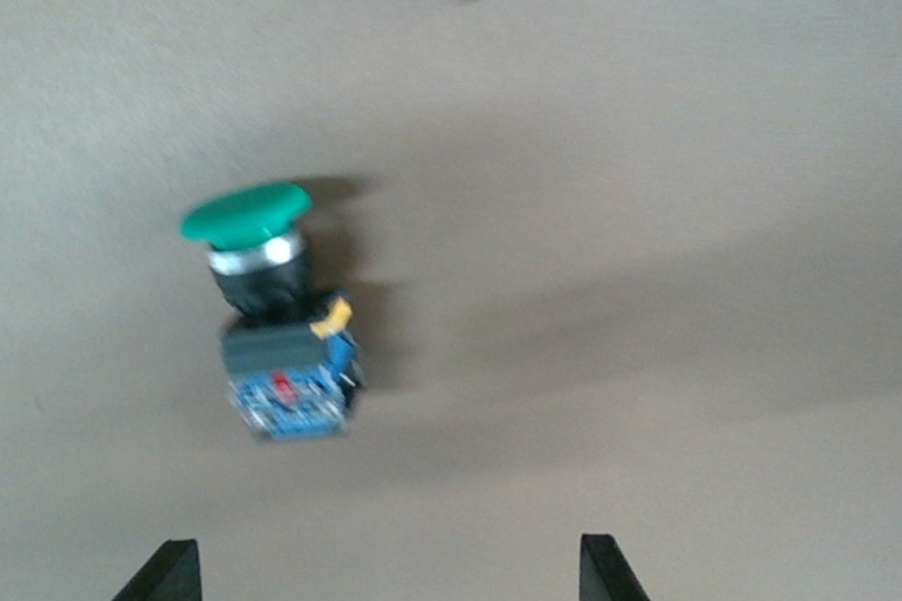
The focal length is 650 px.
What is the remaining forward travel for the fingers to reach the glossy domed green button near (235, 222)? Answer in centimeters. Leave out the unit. 2.8
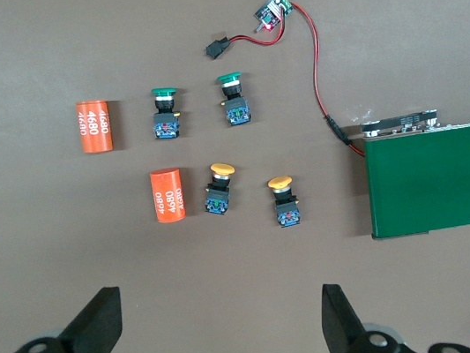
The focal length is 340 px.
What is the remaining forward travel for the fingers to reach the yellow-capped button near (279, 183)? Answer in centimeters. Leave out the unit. 38.5
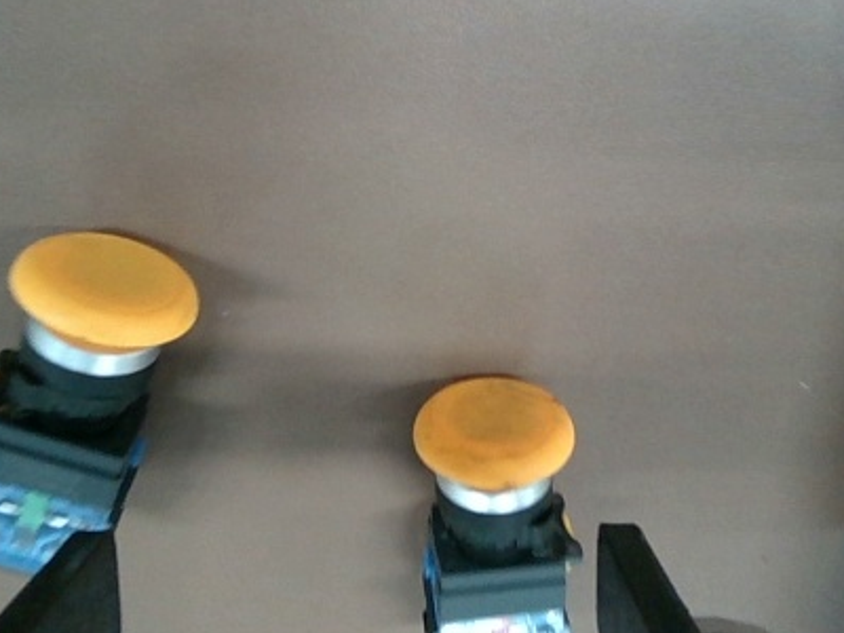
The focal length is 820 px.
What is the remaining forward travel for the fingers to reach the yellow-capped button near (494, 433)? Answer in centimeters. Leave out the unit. 3.2
